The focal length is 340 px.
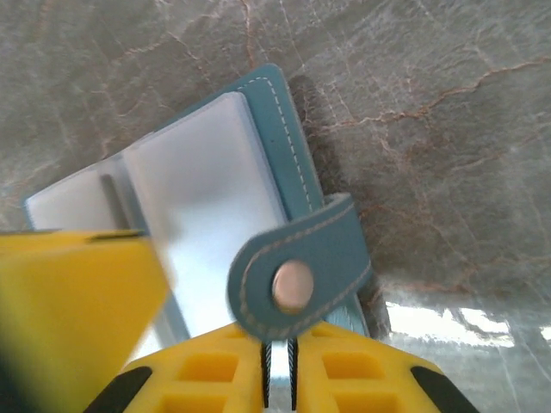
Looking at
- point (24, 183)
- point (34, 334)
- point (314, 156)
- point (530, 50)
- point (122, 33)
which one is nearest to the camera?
point (34, 334)

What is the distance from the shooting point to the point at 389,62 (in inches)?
3.79

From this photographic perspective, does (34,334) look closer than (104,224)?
Yes

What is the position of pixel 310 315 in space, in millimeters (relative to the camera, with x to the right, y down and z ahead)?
(6, 22, 66)

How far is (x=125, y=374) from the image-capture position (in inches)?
2.39

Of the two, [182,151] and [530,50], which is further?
[182,151]

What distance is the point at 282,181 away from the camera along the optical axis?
0.345 feet

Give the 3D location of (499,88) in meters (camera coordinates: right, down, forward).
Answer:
(0.058, -0.030, 0.087)

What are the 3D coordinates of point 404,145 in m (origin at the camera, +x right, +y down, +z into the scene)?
(0.037, -0.017, 0.099)

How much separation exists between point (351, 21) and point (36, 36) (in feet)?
0.47

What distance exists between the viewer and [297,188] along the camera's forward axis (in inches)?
4.08

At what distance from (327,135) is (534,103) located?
0.06 metres

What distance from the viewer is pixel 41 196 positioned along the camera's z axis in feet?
0.51

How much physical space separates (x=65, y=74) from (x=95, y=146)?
0.04 meters

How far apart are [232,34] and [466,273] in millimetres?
107

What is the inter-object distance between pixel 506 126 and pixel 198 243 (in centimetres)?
10.3

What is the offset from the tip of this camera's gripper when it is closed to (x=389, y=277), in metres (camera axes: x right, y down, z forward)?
(0.036, -0.011, 0.016)

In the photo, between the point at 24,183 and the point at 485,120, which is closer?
the point at 485,120

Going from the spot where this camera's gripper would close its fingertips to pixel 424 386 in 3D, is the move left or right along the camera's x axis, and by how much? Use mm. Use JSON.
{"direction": "right", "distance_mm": 24}

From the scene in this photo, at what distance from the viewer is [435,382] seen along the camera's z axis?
0.190ft

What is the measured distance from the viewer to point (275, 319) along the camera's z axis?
0.06 meters

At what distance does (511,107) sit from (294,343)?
81 mm

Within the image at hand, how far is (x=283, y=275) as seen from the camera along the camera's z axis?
62 mm

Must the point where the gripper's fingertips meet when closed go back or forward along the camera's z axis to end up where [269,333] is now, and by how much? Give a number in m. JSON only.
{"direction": "back", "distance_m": 0.032}

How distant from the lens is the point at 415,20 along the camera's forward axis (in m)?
0.09

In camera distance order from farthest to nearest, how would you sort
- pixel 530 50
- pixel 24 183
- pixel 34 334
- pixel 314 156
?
1. pixel 24 183
2. pixel 314 156
3. pixel 530 50
4. pixel 34 334

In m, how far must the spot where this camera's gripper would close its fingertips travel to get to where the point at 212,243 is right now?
0.04
